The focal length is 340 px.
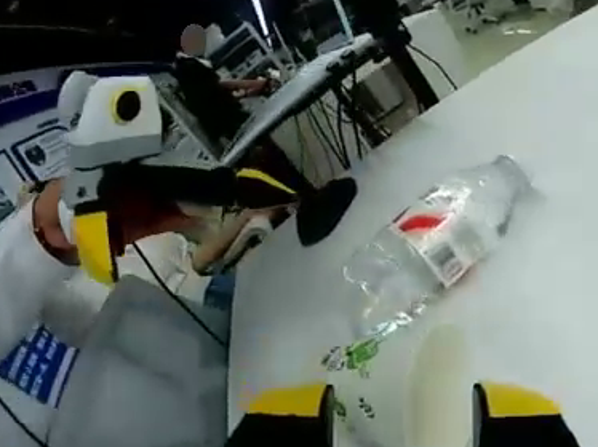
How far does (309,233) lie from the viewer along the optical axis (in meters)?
0.411

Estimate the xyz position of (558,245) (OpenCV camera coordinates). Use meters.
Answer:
(0.164, 0.013, 0.168)

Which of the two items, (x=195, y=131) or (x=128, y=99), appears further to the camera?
(x=195, y=131)

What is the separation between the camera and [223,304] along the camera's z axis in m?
0.789

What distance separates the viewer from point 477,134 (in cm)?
32.8

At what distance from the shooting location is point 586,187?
0.577 feet

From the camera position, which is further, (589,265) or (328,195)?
(328,195)

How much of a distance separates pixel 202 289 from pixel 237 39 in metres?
4.578

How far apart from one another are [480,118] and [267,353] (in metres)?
0.357

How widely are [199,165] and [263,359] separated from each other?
0.192m

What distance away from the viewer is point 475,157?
0.300m

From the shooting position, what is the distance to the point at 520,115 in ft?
0.962

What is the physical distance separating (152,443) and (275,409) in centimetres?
27.2

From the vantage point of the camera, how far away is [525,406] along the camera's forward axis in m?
0.067

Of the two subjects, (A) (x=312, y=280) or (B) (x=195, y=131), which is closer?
(A) (x=312, y=280)

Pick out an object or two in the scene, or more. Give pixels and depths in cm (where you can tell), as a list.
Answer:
- clear plastic bottle (434, 245)
- white paper cup (406, 396): 11.9 cm

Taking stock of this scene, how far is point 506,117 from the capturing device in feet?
1.020

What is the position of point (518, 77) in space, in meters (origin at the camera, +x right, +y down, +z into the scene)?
(0.284, -0.208, 0.355)
